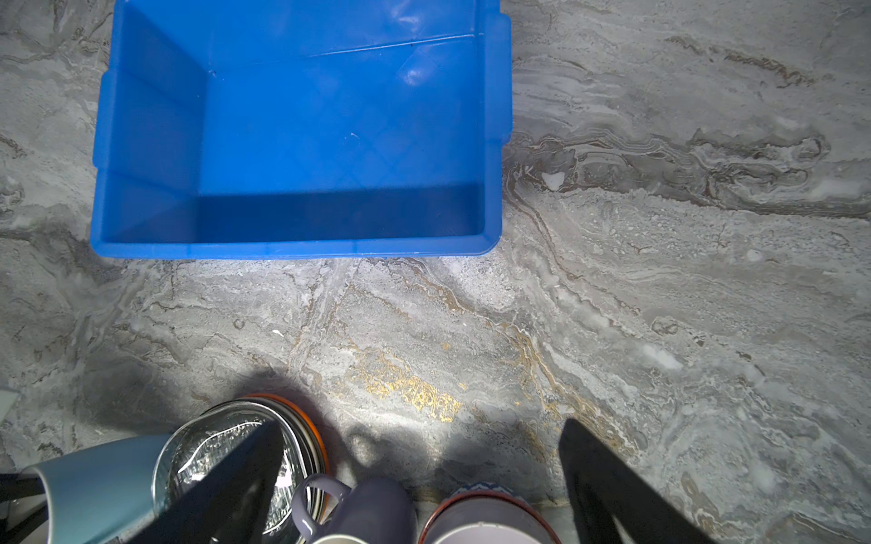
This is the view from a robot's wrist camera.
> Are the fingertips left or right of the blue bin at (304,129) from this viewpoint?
right
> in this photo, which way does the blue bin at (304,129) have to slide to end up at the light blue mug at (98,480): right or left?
left
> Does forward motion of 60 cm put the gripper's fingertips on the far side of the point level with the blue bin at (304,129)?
yes
